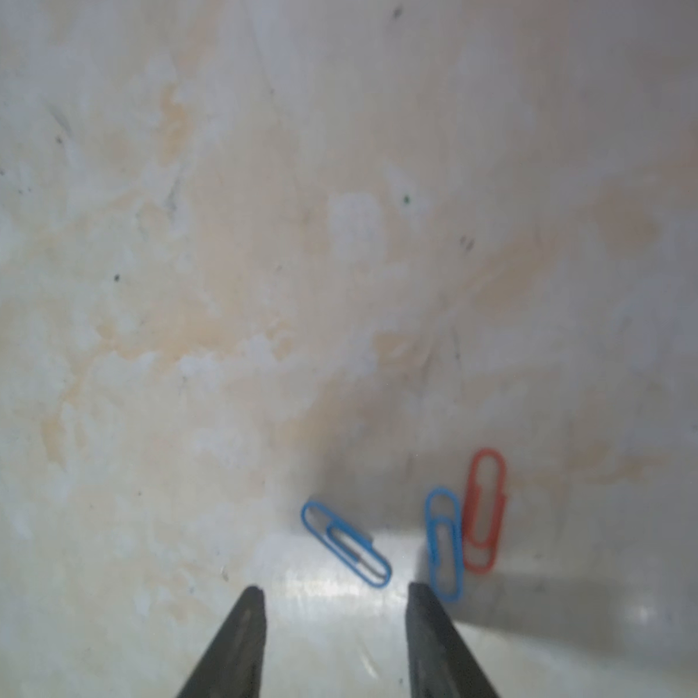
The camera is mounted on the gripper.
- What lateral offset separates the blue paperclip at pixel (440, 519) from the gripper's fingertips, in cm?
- right: 2.3 centimetres
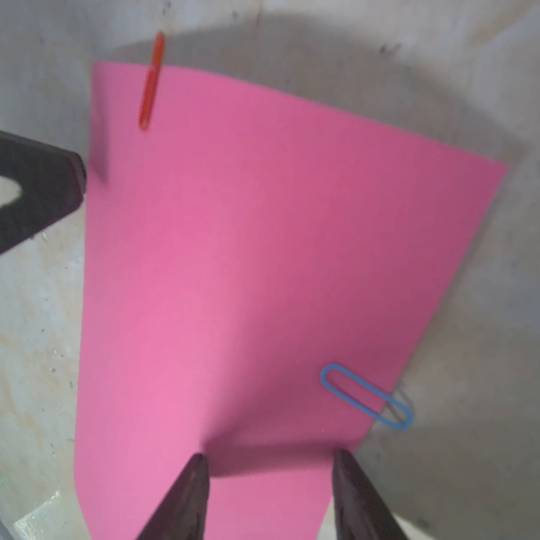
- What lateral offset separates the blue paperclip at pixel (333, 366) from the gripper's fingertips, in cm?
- right: 1.6 centimetres
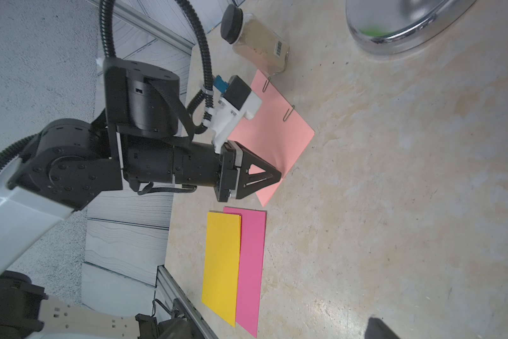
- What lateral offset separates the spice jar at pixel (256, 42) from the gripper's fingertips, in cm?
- left: 3.7 centimetres
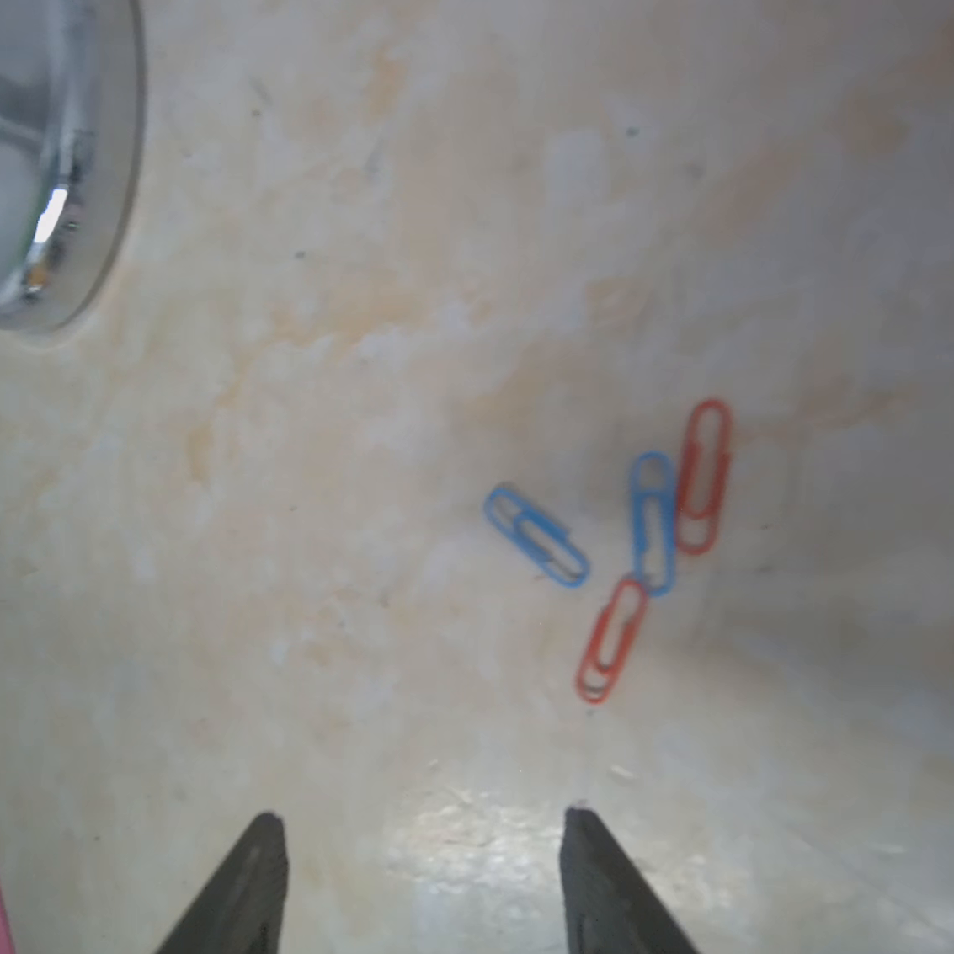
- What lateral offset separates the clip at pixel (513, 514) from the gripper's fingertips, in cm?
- right: 1.9 centimetres
